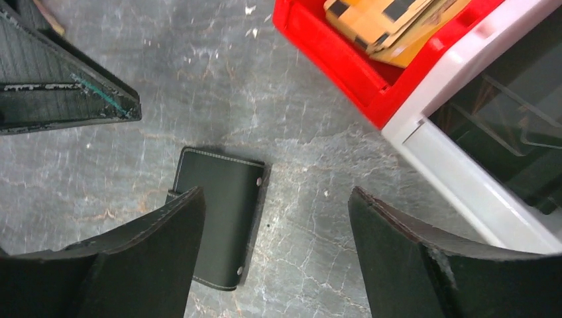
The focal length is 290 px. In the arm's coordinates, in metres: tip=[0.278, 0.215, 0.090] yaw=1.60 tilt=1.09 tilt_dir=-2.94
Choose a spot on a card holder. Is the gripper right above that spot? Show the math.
Card holder: pixel (228, 175)
Where the gripper would land: (311, 198)
Offset right in the picture ≈ -0.061 m
Offset up in the picture ≈ 0.019 m
Picture right, in the arm's axes = (cos(yaw), sin(yaw)) = (cos(1.60), sin(1.60)) = (-0.029, 1.000)
Picture up, in the arm's axes = (-sin(yaw), cos(yaw)) = (-1.000, -0.029)
Move = offset right * picture right + offset up * picture up = -0.061 * (-0.029, 1.000) + 0.019 * (-1.000, -0.029) = (-0.017, -0.062) m
Target = tip + move = (0.278, 0.215) + (-0.017, -0.062) = (0.261, 0.153) m
Distance to move = sqrt((-0.017)^2 + (-0.062)^2) = 0.064 m
Lined up (within 0.02 m)? 0.064 >= 0.02, so no
